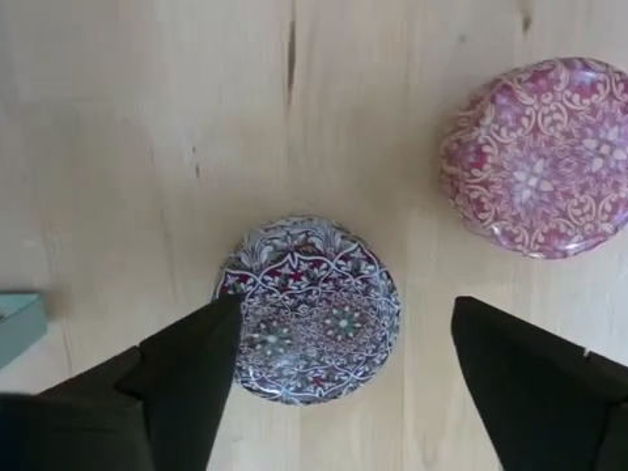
**Question:** Report the distance the pink patterned candle tin at (x=551, y=144) lies ahead of the fingertips along the gripper's heading. Use centimetres.
**Answer:** 4.0 centimeters.

**Question:** How much up-down offset separates the pink patterned candle tin at (x=551, y=144) from the TCP's approach line in the tool frame, in centimetres?
**Answer:** Up 3.8 centimeters.

**Question:** Is the pink patterned candle tin at (x=551, y=144) to your left, gripper-wise?
**Answer:** No.

